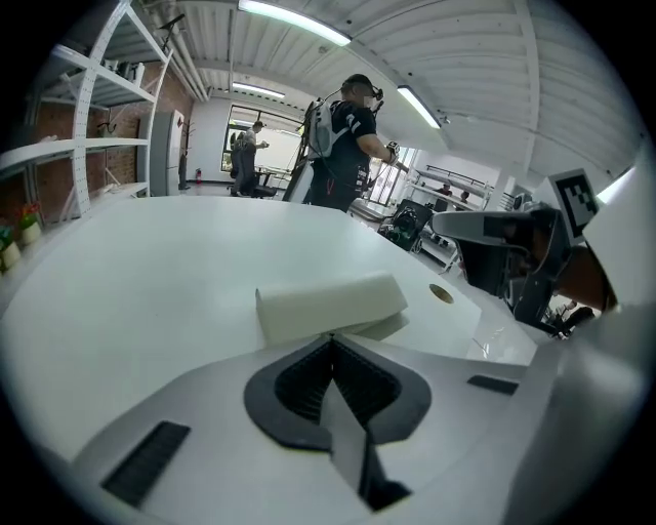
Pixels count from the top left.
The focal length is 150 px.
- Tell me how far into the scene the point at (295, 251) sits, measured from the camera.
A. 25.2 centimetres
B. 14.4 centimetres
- A. 25.2 centimetres
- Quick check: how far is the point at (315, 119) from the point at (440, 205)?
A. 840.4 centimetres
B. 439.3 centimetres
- B. 439.3 centimetres
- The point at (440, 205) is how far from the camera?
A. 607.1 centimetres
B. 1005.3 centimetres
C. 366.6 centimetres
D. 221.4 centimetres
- C. 366.6 centimetres
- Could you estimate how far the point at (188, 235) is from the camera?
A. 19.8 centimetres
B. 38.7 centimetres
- A. 19.8 centimetres
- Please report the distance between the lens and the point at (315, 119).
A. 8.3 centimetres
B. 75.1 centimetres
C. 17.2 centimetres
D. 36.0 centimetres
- B. 75.1 centimetres
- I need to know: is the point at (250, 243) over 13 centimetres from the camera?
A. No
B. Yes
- B. Yes
